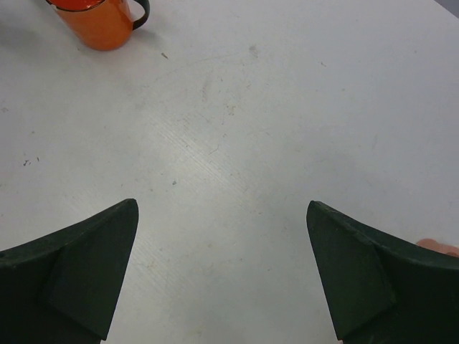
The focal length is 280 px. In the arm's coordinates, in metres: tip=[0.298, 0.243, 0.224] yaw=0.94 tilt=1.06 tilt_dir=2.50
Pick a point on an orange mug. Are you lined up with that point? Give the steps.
Orange mug: at (102, 23)
Going straight down, the gripper lands at: (220, 217)
Offset right in the image ≈ -0.148 m
Offset up in the image ≈ 0.234 m
Image right, in the arm's axes = (cos(yaw), sin(yaw)) = (cos(0.94), sin(0.94)) = (0.590, 0.808)
Image up, in the arm's axes = (-sin(yaw), cos(yaw)) = (-0.808, 0.590)
Move = offset right × image right + offset up × image up = -0.148 × (0.590, 0.808) + 0.234 × (-0.808, 0.590) = (-0.276, 0.018) m
Target = tip + move = (0.298, 0.243) + (-0.276, 0.018) = (0.022, 0.261) m
Distance to move = √((-0.276)² + 0.018²) = 0.277 m
Lined up (within 0.02 m)? 0.277 ≥ 0.02, so no
